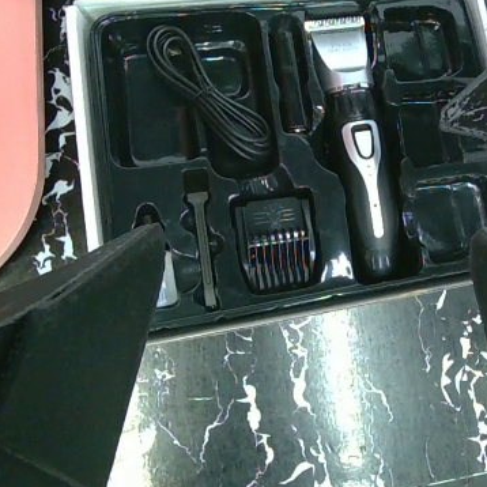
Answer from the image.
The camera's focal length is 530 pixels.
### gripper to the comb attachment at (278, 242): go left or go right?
left

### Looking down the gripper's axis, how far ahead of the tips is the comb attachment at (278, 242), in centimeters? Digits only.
9.3

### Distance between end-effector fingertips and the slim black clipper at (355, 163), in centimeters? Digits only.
19.5

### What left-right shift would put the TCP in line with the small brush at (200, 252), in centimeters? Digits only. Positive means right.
-7.1

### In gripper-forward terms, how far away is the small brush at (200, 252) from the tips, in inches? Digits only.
3.2

